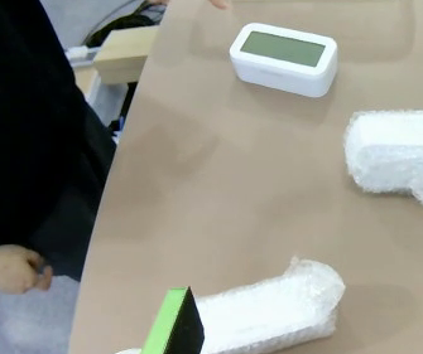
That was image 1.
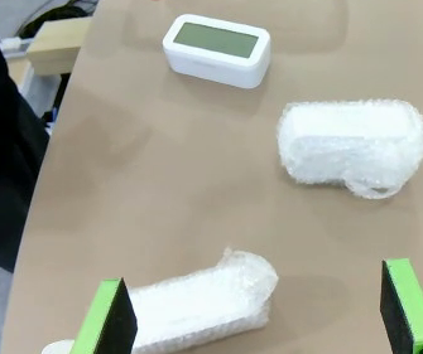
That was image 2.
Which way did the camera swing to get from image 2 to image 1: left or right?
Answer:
left
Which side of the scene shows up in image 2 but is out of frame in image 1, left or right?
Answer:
right
